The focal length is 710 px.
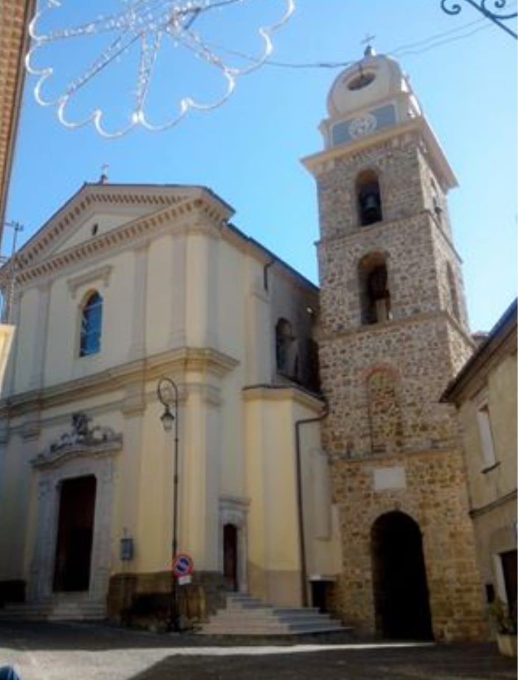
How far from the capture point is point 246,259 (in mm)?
22031

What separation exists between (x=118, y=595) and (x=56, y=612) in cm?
170

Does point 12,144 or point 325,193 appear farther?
point 325,193

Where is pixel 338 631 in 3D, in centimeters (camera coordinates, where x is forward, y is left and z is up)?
(1688, -189, -687)

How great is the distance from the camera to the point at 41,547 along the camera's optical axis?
786 inches

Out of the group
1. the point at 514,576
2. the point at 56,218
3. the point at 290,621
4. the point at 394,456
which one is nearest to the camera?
the point at 514,576

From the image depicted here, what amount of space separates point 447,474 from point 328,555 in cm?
390

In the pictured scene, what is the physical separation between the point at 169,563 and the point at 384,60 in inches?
738

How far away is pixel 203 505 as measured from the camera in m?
17.2

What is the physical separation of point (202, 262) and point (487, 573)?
35.4 ft

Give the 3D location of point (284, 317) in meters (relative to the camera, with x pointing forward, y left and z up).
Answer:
(23.25, -0.83, 0.73)

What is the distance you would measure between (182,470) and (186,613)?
3.36m

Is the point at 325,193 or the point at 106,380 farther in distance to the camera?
the point at 325,193

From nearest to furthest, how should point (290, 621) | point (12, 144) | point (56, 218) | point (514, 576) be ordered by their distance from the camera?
point (12, 144) < point (514, 576) < point (290, 621) < point (56, 218)

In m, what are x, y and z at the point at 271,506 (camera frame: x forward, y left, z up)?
(18.78, -0.33, -4.38)

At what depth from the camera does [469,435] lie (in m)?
15.9

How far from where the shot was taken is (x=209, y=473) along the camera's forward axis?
57.8ft

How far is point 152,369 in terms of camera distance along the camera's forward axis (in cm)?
1934

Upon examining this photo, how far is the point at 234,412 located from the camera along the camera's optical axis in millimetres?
19375

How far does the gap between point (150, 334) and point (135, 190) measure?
496 centimetres

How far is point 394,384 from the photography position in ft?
67.2

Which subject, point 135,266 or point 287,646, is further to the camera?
point 135,266

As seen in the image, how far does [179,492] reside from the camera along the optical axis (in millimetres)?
17438
